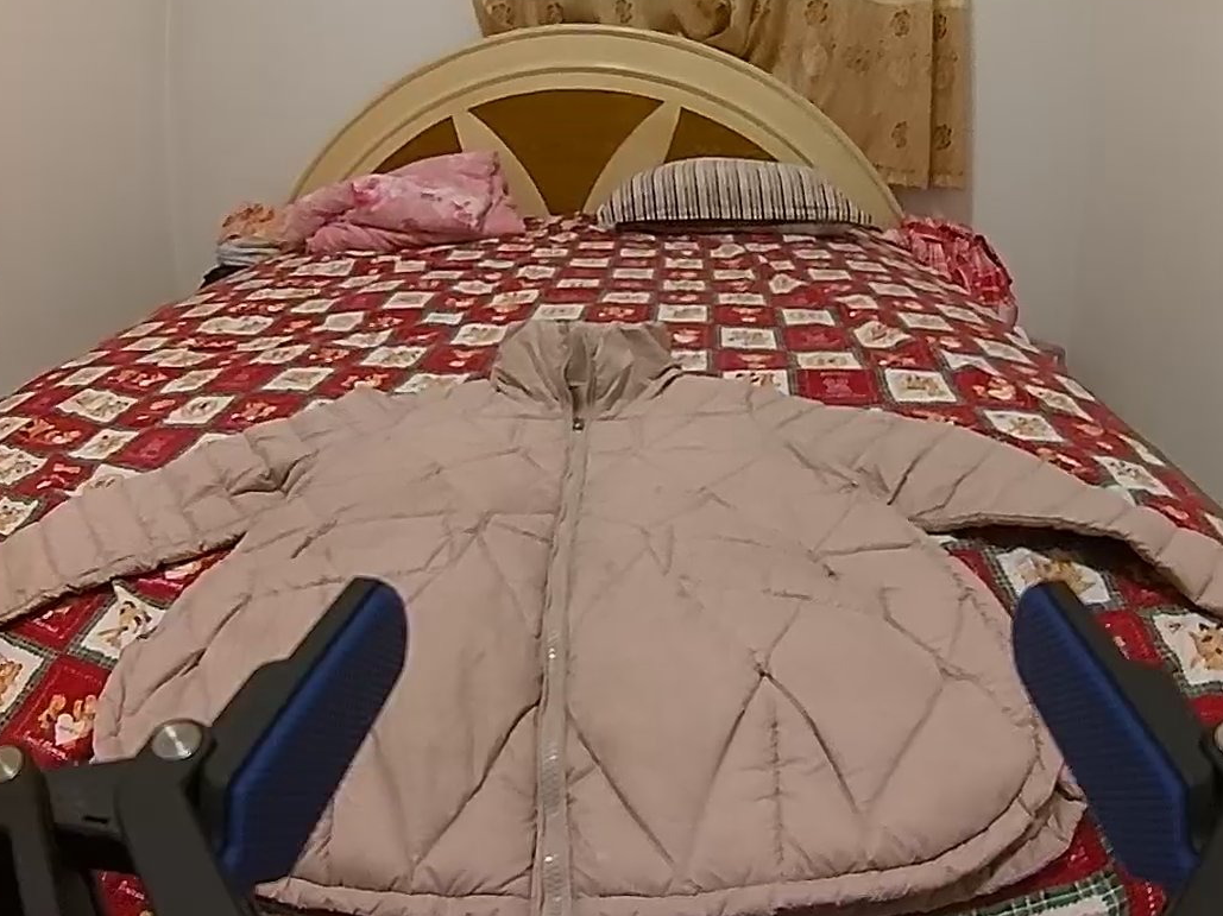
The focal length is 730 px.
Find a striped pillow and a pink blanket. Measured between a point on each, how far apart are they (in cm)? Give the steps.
Striped pillow: at (701, 191), depth ≈ 166.0 cm
Pink blanket: at (458, 197), depth ≈ 160.1 cm
Gap across the image ≈ 56.8 cm
Depth gap = 166.0 − 160.1 = 5.9 cm
Straight-line distance = √(gap across the image² + depth gap²) = √(56.8² + 5.9²) = 57.1 cm
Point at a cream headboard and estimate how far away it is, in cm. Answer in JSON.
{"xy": [582, 106], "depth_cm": 189.2}
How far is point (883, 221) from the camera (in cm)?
200.2
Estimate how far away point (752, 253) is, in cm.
146.7
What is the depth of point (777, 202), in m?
1.650
